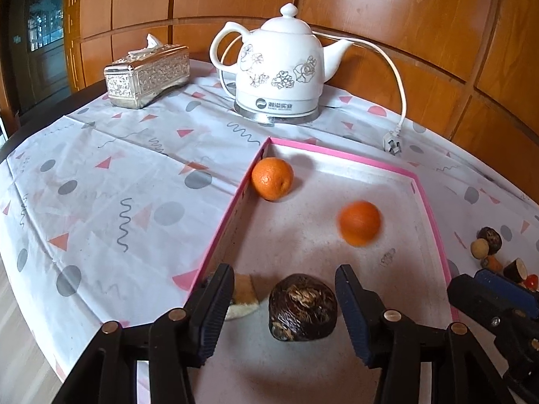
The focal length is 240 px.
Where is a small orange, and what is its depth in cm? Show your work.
Position in the image: (271, 174)
Edges: (263, 158), (282, 196)
Size in the image = sqrt((282 - 263)^2 + (196 - 158)^2) = 42 px
Actual size ≈ 3.9 cm
Distance from the camera = focal length * actual size / size in the image = 240 * 3.9 / 42 = 22.3 cm
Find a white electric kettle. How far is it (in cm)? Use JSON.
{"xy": [282, 70], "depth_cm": 29.7}
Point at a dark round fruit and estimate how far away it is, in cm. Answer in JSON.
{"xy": [301, 305], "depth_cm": 13.2}
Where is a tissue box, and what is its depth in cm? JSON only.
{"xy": [142, 75], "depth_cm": 33.2}
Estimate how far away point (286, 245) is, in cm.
19.4
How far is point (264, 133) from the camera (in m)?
0.31
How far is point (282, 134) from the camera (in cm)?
32.4
